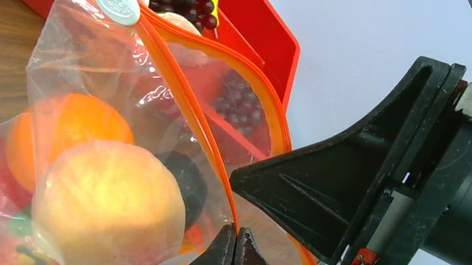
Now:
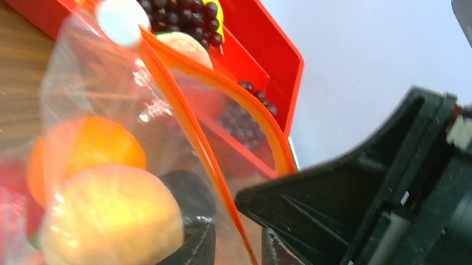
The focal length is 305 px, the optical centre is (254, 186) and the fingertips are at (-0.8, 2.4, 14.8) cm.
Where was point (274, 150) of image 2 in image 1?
[271, 128]
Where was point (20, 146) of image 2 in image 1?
[2, 124]
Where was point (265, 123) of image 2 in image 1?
[266, 97]
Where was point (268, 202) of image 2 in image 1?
[264, 181]
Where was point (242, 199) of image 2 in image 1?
[238, 180]
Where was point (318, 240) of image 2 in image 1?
[315, 220]
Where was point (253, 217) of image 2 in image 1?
[248, 197]
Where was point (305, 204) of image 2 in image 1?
[303, 183]
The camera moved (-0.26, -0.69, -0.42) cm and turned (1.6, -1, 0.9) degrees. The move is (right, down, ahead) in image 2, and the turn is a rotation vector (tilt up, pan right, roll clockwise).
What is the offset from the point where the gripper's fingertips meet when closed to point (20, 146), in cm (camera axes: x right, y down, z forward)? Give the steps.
Match in image 1: (2, 124)
Lens distortion: small
Corrected for the turn = (2, 124) rotated by (-1.6, 1, -0.9) degrees = (11, 137)
Disparity in x = 11 - 20 = -9 px, too small to triangulate
Depth ≈ 28.4 cm
Right of the camera ≈ -22.1 cm
Down from the camera ≈ -3.7 cm
From the fingertips = (right, down, depth) - fingertips = (-22.1, -3.7, 28.4) - (-0.8, 2.4, 14.8) = (-21.3, -6.1, 13.6) cm
Between the fingers? no
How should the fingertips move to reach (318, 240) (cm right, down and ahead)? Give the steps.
Match in image 1: (315, 220)
Lens distortion: small
Corrected for the turn = (315, 220) rotated by (-1.6, 1, -0.9) degrees = (321, 228)
Disparity in y = 228 - 240 = -12 px
Pixels from centre = 228 - 186 = 42 px
Depth = (focal length × move down - pixels from centre × move ahead) / disparity = (305 × (-0.69) - 42 × (-0.42)) / (-12) = (-210.45 - (-17.64)) / (-12) = -192.81 / (-12) = 16.1 cm
Right of the camera = (x - centre x) × depth / focal length = (318 - 254) × 16.1 / 305 = 3.4 cm
Down from the camera = (y - centre y) × depth / focal length = (240 - 186) × 16.1 / 305 = 2.9 cm
From the fingertips = (right, down, depth) - fingertips = (3.4, 2.9, 16.1) - (-0.8, 2.4, 14.8) = (4.2, 0.5, 1.3) cm
Between the fingers? maybe
